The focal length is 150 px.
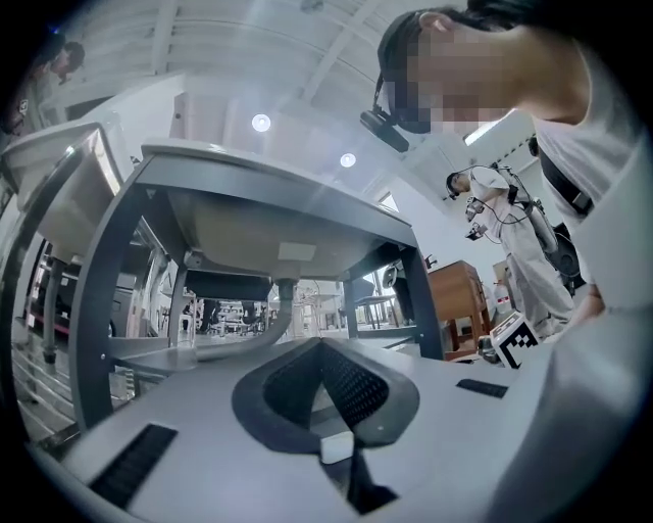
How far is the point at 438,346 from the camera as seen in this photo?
0.304 meters

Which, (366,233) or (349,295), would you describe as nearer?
(366,233)

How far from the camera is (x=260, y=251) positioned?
32.3cm

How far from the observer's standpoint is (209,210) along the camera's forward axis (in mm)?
237

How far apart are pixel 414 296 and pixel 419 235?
418.7 centimetres

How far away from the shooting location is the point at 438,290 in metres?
0.881

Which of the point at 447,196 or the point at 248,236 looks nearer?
the point at 248,236

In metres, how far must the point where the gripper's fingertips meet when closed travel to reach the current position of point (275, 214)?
0.233

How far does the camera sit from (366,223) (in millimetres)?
327

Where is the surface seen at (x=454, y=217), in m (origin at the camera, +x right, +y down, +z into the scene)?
(3.183, -1.033, 2.952)

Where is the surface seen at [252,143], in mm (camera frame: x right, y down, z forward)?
(-2269, -3783, 4017)

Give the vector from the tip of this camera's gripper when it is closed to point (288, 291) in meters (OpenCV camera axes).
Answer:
(-0.092, 0.025, 0.256)

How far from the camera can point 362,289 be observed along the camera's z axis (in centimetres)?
192.3

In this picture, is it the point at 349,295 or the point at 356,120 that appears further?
the point at 356,120

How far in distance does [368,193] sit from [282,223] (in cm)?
622.0

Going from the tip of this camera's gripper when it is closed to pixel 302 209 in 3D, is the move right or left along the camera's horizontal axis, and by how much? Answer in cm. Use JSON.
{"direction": "left", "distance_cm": 4.2}

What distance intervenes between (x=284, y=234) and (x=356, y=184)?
19.977 ft

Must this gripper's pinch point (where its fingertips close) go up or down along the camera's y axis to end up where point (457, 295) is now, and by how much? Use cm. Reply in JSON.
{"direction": "down", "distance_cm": 18.0}

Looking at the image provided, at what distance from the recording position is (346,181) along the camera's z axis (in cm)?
537.4

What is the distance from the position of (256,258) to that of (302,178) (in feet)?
0.676

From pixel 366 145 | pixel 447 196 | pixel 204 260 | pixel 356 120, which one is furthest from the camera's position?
pixel 447 196

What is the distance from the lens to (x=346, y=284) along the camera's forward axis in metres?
0.690

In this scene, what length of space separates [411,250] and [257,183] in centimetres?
43.5

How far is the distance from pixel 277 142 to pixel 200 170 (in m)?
5.374

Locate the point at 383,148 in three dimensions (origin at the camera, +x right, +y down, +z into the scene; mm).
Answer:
(905, -1662, 1905)

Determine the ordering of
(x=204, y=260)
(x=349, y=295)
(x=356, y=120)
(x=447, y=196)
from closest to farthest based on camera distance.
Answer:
1. (x=204, y=260)
2. (x=349, y=295)
3. (x=356, y=120)
4. (x=447, y=196)

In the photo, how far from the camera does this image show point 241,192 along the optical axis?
20.7 cm
